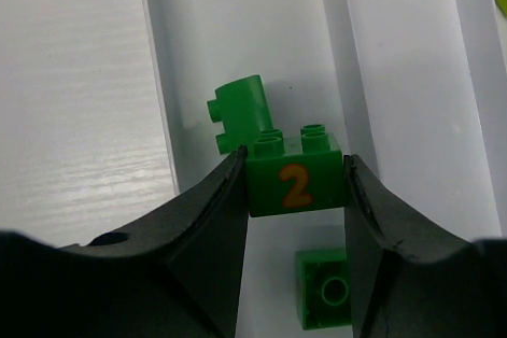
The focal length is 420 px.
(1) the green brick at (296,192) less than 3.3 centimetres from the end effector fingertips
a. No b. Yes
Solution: b
